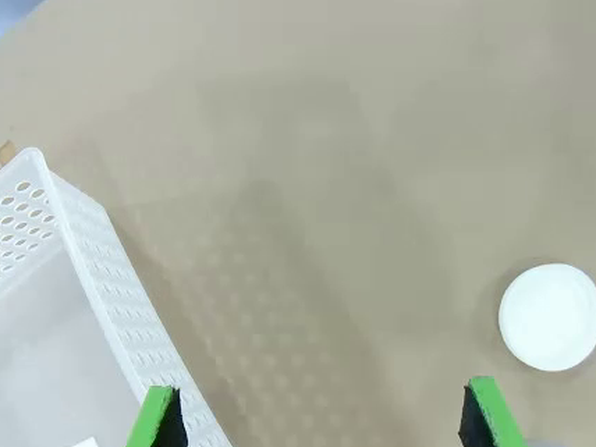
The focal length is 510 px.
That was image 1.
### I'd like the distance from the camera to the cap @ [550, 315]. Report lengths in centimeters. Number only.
22.1

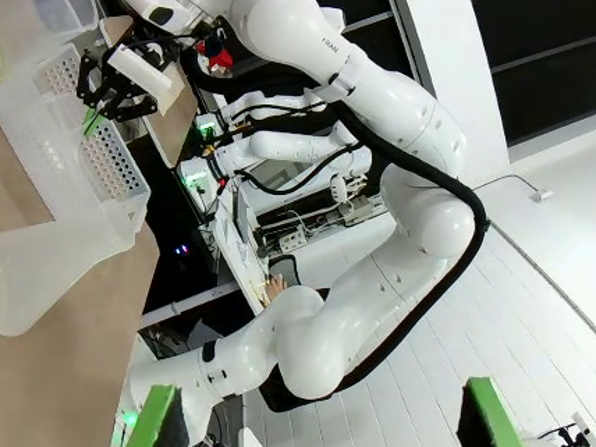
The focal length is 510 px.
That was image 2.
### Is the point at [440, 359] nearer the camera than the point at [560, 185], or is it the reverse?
point at [440, 359]

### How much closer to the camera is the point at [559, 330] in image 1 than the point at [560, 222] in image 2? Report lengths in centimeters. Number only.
379.3

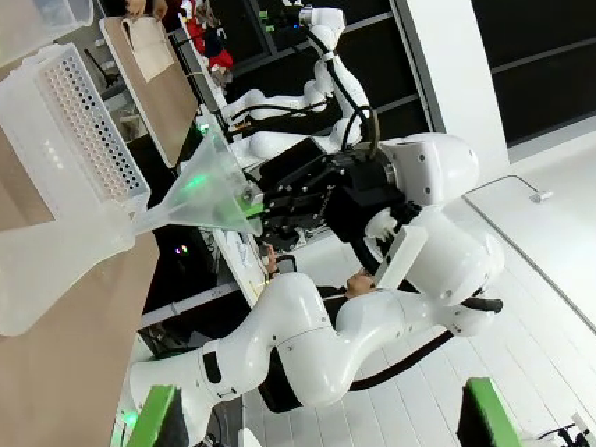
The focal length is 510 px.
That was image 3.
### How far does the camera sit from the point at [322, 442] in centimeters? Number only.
312.0

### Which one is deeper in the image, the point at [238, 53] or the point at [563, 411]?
point at [238, 53]

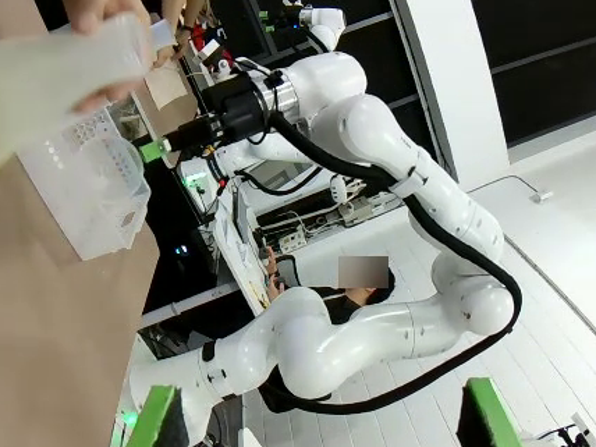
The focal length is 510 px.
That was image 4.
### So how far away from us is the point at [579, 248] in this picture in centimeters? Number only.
365.8

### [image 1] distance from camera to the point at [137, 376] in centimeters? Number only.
18.3

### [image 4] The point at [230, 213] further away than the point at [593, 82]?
No

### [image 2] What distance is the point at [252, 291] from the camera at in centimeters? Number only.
213.9

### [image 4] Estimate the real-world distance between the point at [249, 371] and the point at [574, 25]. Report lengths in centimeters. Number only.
543.3

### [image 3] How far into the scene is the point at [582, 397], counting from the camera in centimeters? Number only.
258.3

